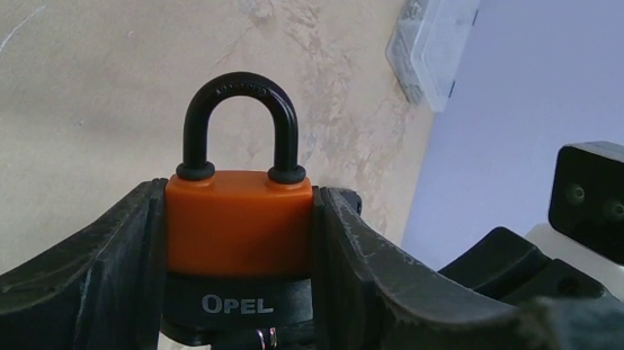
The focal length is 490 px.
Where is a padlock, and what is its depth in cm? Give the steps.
Position in the image: (238, 211)
Opposite edges: (236, 329), (239, 73)
Size in pixels = sqrt((239 - 236)**2 + (329 - 73)**2) = 256 px
True size ~ 7.1 cm
Depth = focal length * true size / size in pixels = 490 * 7.1 / 256 = 13.6 cm
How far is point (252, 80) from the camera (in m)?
0.13
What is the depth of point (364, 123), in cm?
55.2
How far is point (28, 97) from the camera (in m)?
0.23
